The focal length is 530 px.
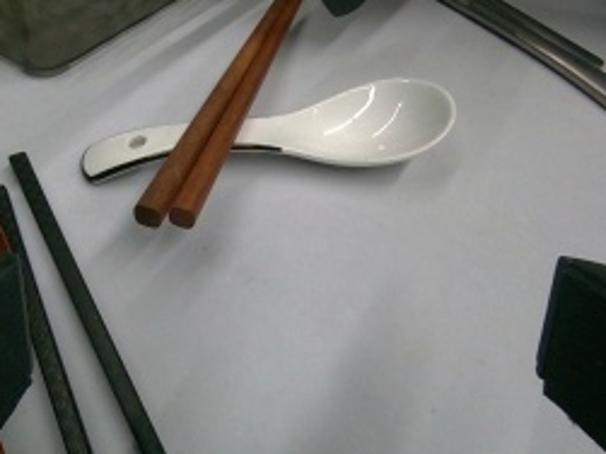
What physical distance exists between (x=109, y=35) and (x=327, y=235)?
13.3 cm

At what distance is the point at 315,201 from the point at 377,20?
0.14 m

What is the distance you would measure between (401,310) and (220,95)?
96 millimetres

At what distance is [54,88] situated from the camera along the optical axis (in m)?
0.20

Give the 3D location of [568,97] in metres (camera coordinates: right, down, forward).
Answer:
(0.125, -0.062, 0.269)

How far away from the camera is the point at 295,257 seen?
0.17 meters

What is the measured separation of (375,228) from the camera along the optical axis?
0.612ft

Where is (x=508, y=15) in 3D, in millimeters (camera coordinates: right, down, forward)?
(109, -114, 300)

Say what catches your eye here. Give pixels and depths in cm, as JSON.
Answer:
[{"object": "black chopsticks", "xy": [105, 348], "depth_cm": 13.3}, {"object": "brown chopsticks", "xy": [232, 83], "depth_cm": 19.2}, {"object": "white spoon", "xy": [353, 119], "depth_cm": 20.8}]

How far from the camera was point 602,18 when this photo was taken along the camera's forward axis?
334mm

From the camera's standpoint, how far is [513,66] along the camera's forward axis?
10.95 inches

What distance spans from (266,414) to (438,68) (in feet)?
0.64

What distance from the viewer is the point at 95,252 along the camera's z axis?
0.508 ft

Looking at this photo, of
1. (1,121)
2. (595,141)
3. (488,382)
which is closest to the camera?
(488,382)

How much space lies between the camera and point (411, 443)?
0.459 ft

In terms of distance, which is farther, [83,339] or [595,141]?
[595,141]

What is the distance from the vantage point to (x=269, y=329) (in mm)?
152

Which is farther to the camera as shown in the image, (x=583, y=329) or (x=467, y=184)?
(x=467, y=184)
